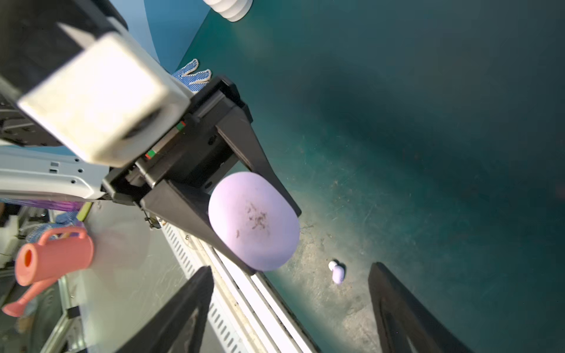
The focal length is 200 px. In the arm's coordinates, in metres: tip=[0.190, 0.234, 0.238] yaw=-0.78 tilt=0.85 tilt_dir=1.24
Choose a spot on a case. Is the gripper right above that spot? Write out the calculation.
Case: at (253, 221)
Where the gripper would land: (351, 238)
Error right in the picture ≈ -0.016 m
Error up in the picture ≈ 0.023 m
Picture right, in the arm's axes = (cos(yaw), sin(yaw)) = (cos(-0.78), sin(-0.78)) = (0.711, -0.703)
Picture up, in the arm's axes = (-sin(yaw), cos(yaw)) = (0.703, 0.711)
Move = error right × picture right + error up × picture up = -0.016 × (0.711, -0.703) + 0.023 × (0.703, 0.711) = (0.005, 0.028) m
Target = tip + move = (0.190, 0.234) + (0.005, 0.028) = (0.195, 0.262) m
Distance to move = √(0.005² + 0.028²) = 0.028 m
Lined up (within 0.02 m)? 0.028 ≥ 0.02, so no
